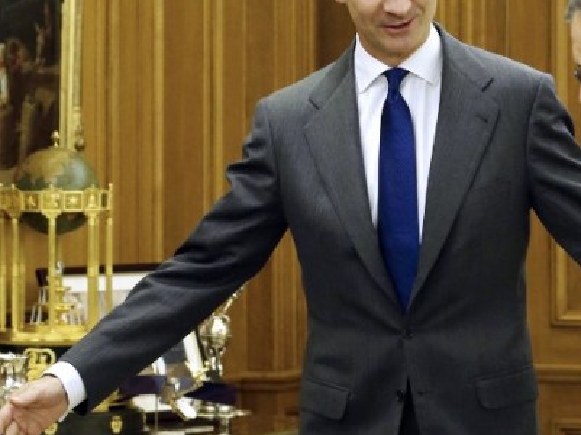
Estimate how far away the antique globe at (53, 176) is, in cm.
883.3
